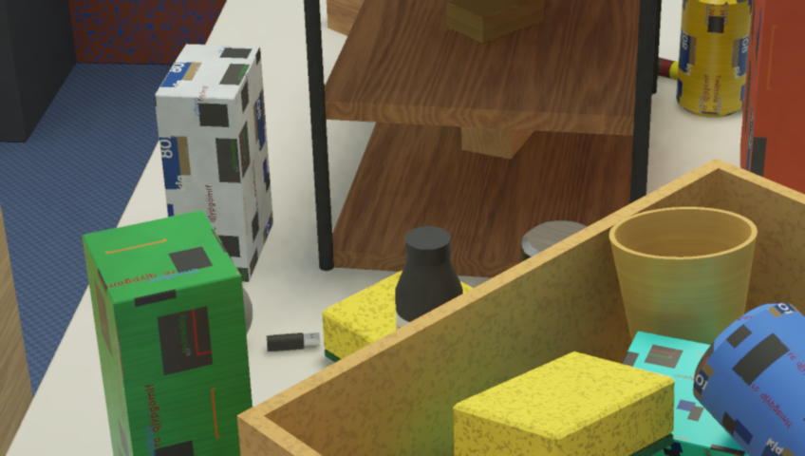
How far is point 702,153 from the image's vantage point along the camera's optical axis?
147.7 centimetres

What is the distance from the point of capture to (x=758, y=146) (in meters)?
1.266

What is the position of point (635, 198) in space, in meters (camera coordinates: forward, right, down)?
(1.247, 0.173, -0.022)

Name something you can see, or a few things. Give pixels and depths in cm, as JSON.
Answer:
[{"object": "plug", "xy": [291, 341], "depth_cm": 122.3}, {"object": "box", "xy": [218, 145], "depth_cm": 125.4}]

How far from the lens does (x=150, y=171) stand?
4.836ft

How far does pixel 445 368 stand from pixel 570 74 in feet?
1.254

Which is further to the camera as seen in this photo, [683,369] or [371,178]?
[371,178]

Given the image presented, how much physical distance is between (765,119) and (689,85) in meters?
0.276

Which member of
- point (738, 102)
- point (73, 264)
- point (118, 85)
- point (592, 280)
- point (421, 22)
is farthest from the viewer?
point (118, 85)

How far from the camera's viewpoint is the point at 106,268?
0.928m

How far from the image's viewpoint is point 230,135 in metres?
1.248

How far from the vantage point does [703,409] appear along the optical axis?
93.5 centimetres

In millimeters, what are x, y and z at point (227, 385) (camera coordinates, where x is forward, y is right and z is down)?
(950, -99, 89)

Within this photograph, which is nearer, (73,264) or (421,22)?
(421,22)

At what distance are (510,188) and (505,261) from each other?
4.57 inches

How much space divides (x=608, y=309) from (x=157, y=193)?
1.673 feet

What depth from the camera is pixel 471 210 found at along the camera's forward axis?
1370 millimetres

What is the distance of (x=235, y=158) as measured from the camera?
4.123 ft
